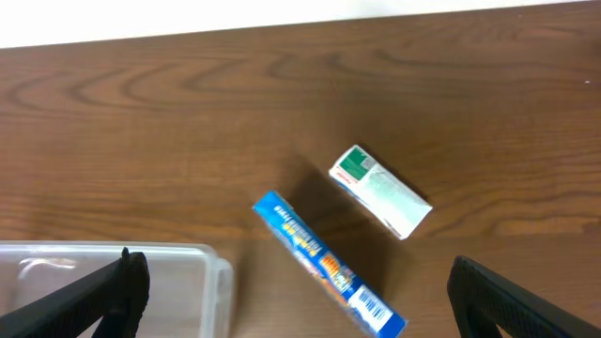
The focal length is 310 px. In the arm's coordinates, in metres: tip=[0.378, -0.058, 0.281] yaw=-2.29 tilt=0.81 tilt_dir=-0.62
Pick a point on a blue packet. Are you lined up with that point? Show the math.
Blue packet: at (323, 263)
Where the gripper would land if lowered vertically: (321, 284)
Offset right in the picture ≈ 0.003 m
Offset up in the picture ≈ 0.018 m
Picture right, in the arm's axes = (cos(yaw), sin(yaw)) = (cos(-2.29), sin(-2.29)) = (-0.659, -0.752)
Picture up, in the arm's axes = (-sin(yaw), cos(yaw)) = (0.752, -0.659)
Move = offset right · picture right + offset up · picture up = 0.003 · (-0.659, -0.752) + 0.018 · (0.752, -0.659) = (0.012, -0.014) m
New position = tip + move = (0.378, -0.058) + (0.012, -0.014) = (0.390, -0.072) m
Length of the move = √(0.012² + (-0.014)²) = 0.018 m
Lined up (within 0.02 m)? 0.018 < 0.02, so yes
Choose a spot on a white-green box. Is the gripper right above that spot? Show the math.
White-green box: at (381, 191)
Where the gripper would land if lowered vertically: (321, 284)
Offset right in the picture ≈ 0.071 m
Offset up in the picture ≈ 0.105 m
Picture right, in the arm's axes = (cos(yaw), sin(yaw)) = (cos(-2.29), sin(-2.29)) = (-0.659, -0.752)
Picture up, in the arm's axes = (-sin(yaw), cos(yaw)) = (0.752, -0.659)
Move = offset right · picture right + offset up · picture up = 0.071 · (-0.659, -0.752) + 0.105 · (0.752, -0.659) = (0.032, -0.123) m
New position = tip + move = (0.378, -0.058) + (0.032, -0.123) = (0.410, -0.181) m
Length of the move = √(0.032² + (-0.123)²) = 0.127 m
Lined up (within 0.02 m)? 0.127 ≥ 0.02, so no
